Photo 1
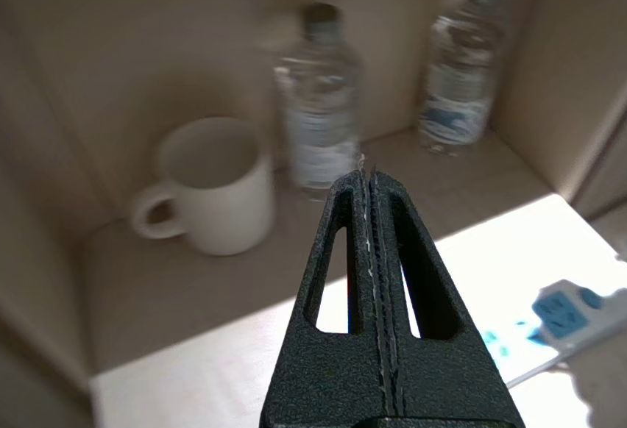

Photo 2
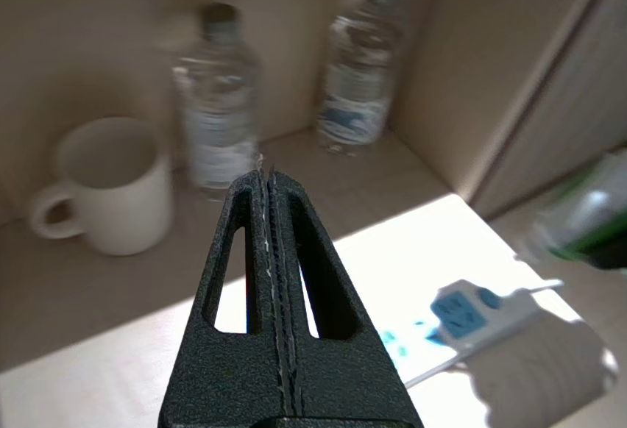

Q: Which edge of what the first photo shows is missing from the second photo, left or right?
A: left
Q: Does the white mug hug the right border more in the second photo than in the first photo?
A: no
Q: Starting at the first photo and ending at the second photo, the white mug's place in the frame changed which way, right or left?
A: left
